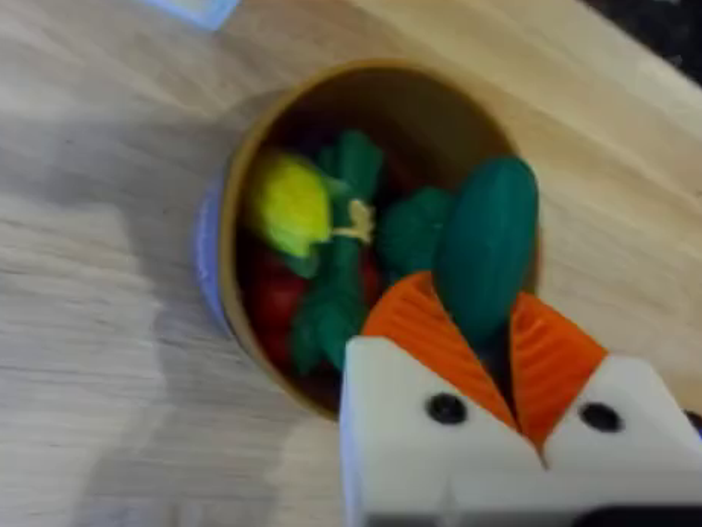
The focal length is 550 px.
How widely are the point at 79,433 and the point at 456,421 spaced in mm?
197

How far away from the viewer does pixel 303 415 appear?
0.968ft

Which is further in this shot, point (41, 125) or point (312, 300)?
point (41, 125)

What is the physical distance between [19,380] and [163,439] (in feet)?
0.226

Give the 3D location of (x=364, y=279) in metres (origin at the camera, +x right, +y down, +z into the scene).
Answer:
(0.005, 0.007, 0.225)

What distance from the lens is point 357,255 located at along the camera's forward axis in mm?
212

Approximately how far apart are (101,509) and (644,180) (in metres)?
0.420

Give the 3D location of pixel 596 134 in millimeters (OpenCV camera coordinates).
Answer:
(174, -91, 402)

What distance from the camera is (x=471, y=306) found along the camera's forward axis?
0.523 ft

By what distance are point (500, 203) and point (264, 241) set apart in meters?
0.083

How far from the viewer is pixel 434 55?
1.097 feet

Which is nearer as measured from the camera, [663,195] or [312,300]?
[312,300]

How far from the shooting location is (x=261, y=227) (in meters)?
0.190

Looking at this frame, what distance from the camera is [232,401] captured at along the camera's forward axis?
275mm

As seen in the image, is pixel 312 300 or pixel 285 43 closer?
pixel 312 300

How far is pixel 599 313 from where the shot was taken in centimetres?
40.7

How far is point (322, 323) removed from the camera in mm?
194

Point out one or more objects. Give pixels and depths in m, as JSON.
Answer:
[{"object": "vegetable", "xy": [486, 244], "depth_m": 0.159}]
